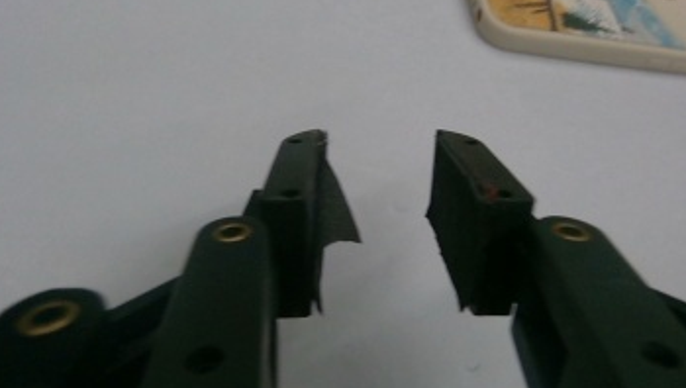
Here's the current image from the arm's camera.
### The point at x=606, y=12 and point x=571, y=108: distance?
3.0 in.

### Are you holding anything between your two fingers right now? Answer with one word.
No

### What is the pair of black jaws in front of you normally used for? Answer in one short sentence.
They are used for gripping and holding objects.

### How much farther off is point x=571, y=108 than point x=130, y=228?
2.6 in.

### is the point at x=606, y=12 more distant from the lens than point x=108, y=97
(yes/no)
Yes.

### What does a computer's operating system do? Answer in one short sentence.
It manages the computer's hardware and lets other programs run.

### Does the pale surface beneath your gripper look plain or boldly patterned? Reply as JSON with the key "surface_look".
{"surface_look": "plain"}

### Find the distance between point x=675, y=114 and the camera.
8.1 in.

